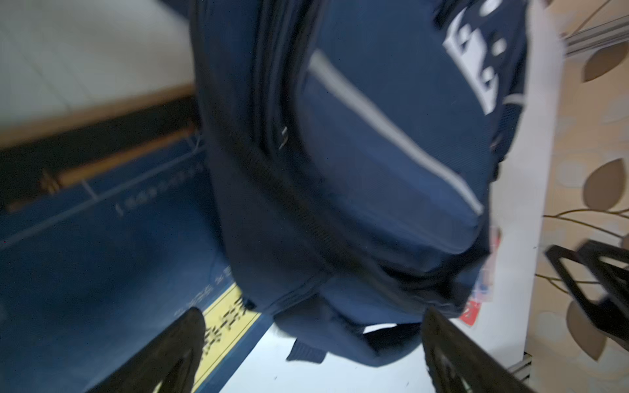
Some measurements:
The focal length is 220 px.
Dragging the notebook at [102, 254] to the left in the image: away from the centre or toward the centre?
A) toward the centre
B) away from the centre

B

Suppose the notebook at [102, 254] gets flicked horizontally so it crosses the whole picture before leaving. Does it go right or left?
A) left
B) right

B

